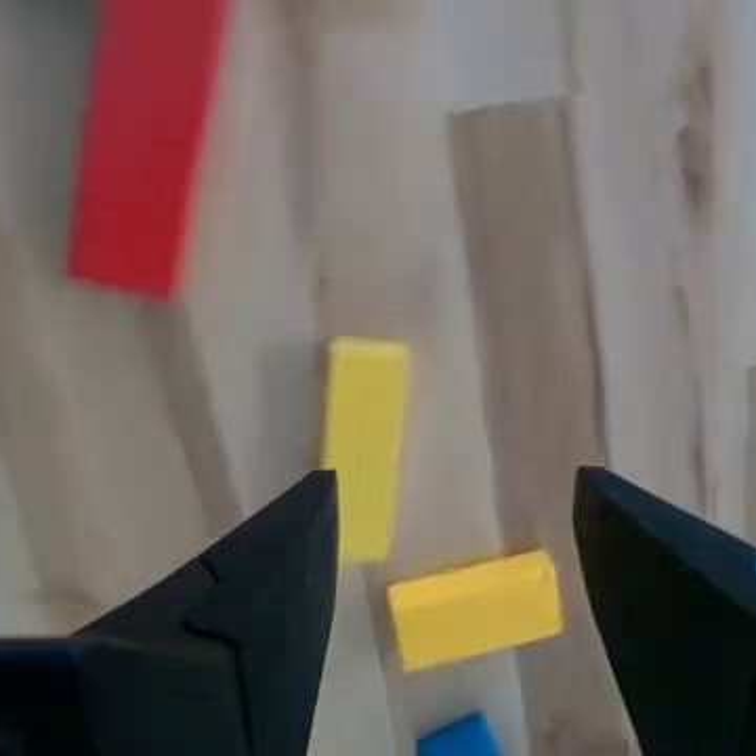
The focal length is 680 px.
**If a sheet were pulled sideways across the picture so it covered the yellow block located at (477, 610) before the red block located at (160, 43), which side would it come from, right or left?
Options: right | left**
right

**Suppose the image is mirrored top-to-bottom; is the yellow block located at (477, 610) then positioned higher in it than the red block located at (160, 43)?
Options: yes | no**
yes

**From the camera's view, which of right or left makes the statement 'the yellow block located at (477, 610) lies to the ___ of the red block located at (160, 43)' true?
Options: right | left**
right

